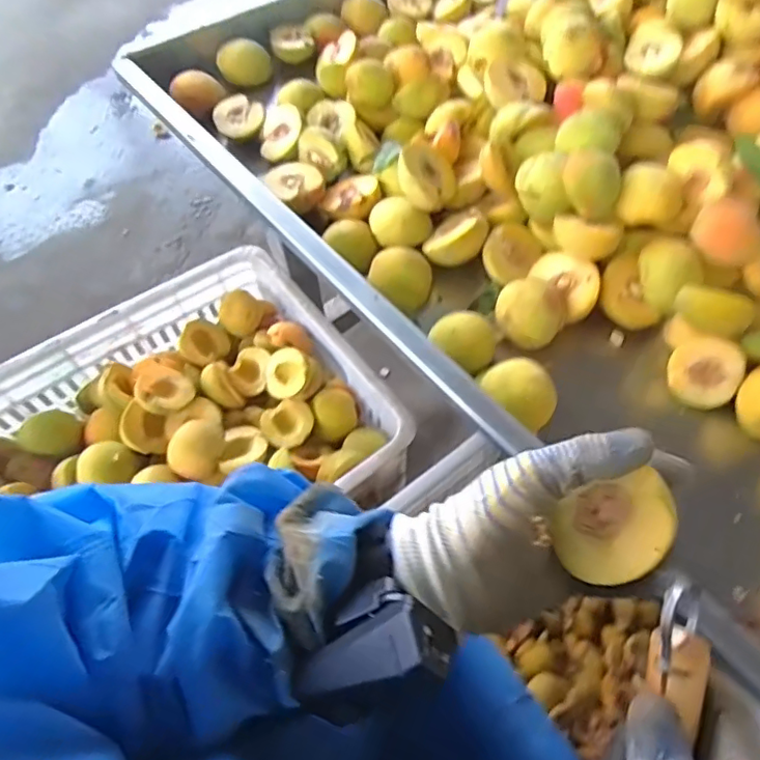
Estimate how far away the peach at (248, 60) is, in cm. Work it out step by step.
Edge pixels: (215, 63), (273, 63)
Real size ≈ 7.1 cm
Size in pixels = 273 − 215 = 58 px
Focal length ≈ 580 px
Depth = focal length × real size ÷ size in pixels = 580 × 7.1 ÷ 58 = 71.0 cm
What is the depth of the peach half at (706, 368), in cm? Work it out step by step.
Edge pixels: (665, 373), (745, 373)
Real size ≈ 6.7 cm
Size in pixels = 745 − 665 = 80 px
Depth = focal length × real size ÷ size in pixels = 580 × 6.7 ÷ 80 = 48.6 cm
